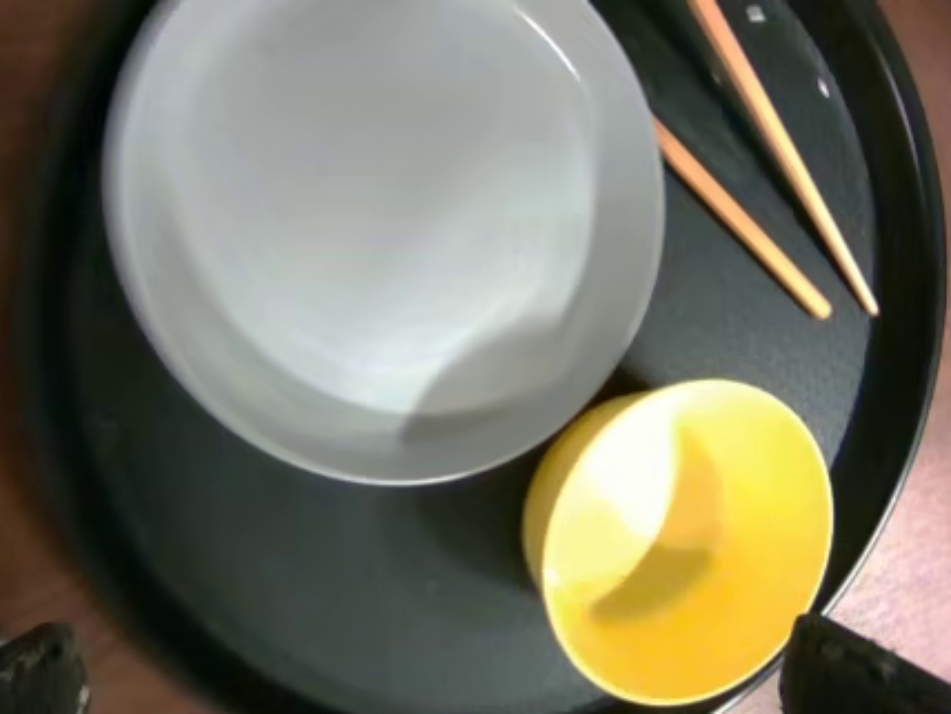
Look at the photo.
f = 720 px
The planar move that aligns the end effector with the bowl at (385, 181) is 0.7 inches to the left and 1.2 inches up.
The bowl at (385, 181) lies ahead of the gripper tips, along the gripper axis, by 7.5 inches.
